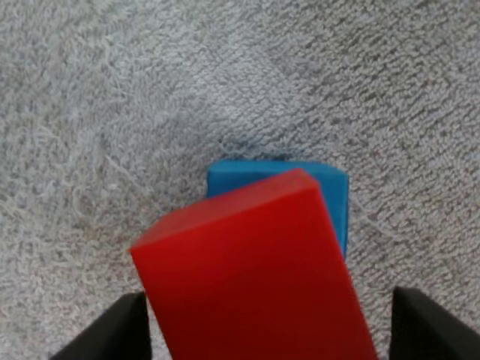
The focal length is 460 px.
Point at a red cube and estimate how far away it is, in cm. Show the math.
Pixel: (242, 269)
Edge pixels: (160, 323), (343, 261)
Size in pixels = sqrt((343 - 160)^2 + (323 - 261)^2) = 193 px
Actual size: about 4.1 cm
Distance from the camera = focal length * actual size / size in pixels = 460 * 4.1 / 193 = 9.8 cm
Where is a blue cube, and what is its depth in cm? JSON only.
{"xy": [227, 175], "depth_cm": 13.4}
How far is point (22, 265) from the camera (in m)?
0.172
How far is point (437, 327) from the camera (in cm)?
8.8
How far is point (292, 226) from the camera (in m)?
0.096
